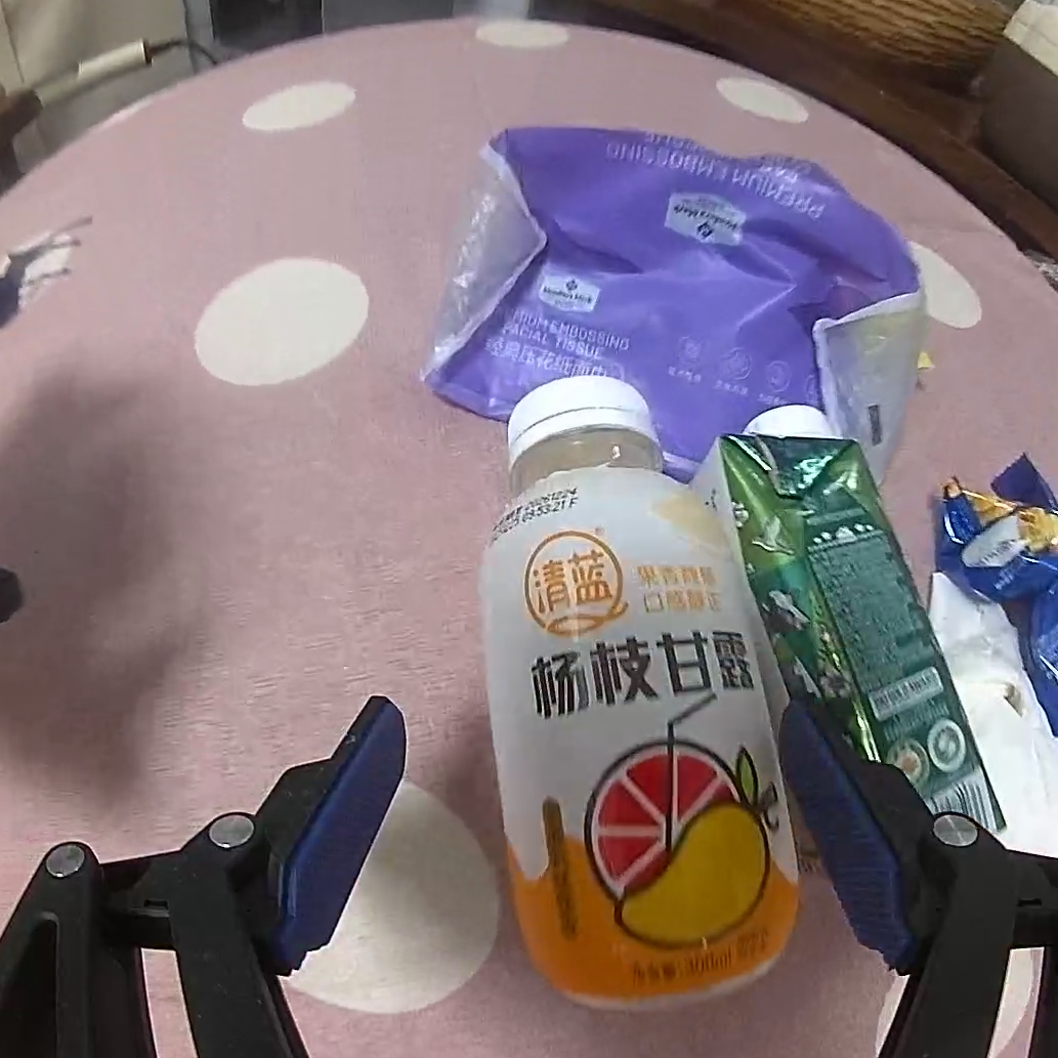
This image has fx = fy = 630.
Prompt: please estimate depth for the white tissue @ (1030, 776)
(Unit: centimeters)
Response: 13.7 centimeters.

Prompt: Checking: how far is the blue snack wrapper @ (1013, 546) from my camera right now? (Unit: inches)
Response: 6.8 inches.

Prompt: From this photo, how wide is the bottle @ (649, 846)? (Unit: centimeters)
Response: 5.4 centimeters.

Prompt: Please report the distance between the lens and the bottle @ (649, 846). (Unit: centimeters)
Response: 10.1 centimeters.

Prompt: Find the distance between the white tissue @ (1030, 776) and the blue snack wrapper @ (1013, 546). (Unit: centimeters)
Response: 7.5 centimeters.

